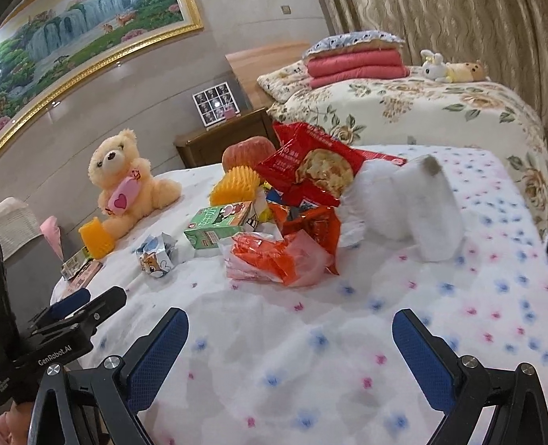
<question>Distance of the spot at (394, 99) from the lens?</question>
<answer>79.7 centimetres</answer>
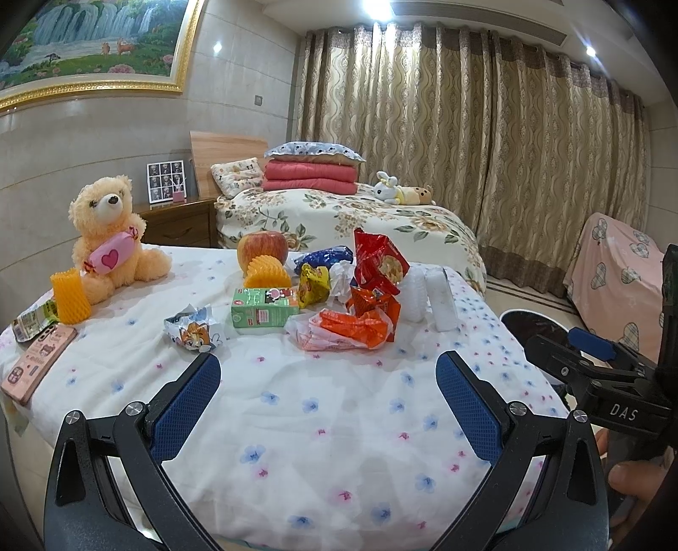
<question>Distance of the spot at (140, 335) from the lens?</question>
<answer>26.0 centimetres</answer>
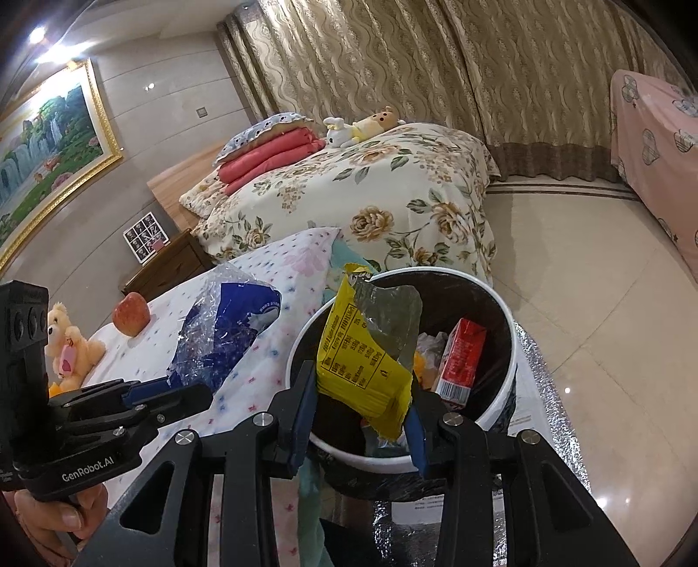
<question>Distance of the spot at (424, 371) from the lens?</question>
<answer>28.3 centimetres</answer>
